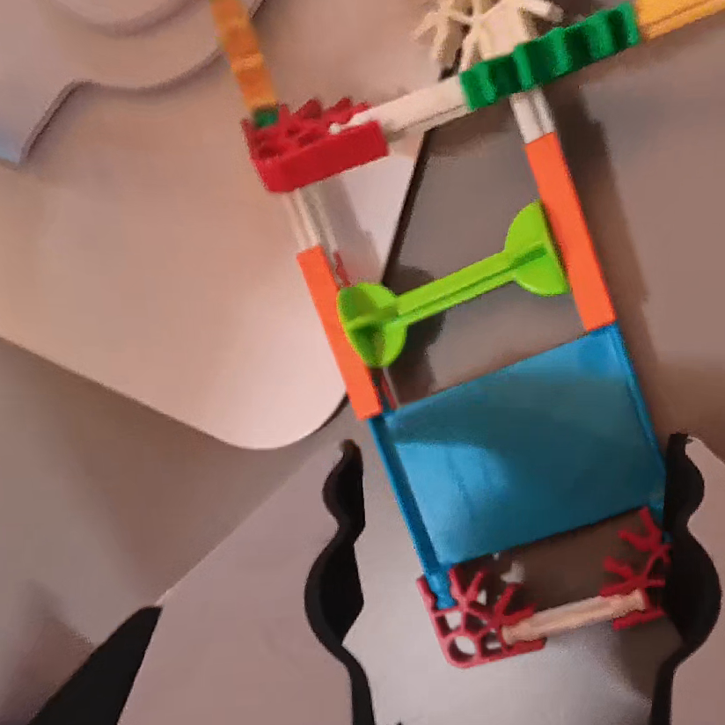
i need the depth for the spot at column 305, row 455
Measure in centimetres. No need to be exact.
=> 19 cm from the camera.
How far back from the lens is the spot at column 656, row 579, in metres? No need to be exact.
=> 0.14 m from the camera.
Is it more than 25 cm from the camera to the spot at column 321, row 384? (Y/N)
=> N.
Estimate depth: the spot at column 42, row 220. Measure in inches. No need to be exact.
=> Around 9 in.
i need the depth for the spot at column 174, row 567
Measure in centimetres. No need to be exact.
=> About 21 cm.
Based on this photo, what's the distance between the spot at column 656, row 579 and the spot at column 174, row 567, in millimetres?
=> About 134 mm, straight-line.
